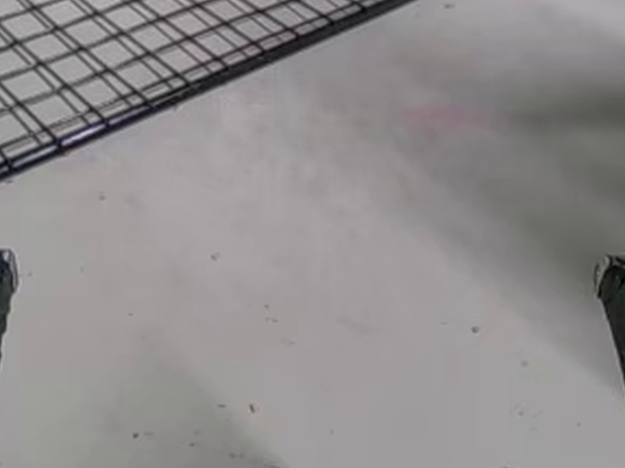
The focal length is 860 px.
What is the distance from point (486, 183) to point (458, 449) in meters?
0.070

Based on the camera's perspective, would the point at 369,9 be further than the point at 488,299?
Yes

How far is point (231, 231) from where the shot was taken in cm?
17.6

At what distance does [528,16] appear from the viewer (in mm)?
251

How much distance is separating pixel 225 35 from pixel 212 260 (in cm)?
8.2

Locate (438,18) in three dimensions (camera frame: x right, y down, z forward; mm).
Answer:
(35, -61, 245)

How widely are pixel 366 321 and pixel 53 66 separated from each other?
0.106 metres

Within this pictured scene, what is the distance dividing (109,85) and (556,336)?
117 mm

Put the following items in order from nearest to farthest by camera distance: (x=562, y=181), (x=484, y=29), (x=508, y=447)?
(x=508, y=447)
(x=562, y=181)
(x=484, y=29)

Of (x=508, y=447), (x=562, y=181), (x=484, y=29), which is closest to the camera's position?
(x=508, y=447)

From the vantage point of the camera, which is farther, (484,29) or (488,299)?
(484,29)

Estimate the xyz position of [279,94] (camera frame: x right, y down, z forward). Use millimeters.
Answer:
(-8, -34, 211)

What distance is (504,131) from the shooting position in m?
0.211

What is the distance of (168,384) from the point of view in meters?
0.149

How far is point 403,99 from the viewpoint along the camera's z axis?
0.216 m

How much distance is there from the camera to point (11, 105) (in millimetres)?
198

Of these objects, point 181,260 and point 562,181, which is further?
point 562,181

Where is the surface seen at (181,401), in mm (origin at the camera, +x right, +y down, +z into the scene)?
(-23, 29, 147)

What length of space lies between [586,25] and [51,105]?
15.2 cm

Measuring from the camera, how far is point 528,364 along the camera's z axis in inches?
6.38

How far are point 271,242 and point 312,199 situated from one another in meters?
0.016

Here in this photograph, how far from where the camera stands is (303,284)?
0.554 feet

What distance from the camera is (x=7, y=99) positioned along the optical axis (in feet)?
0.654
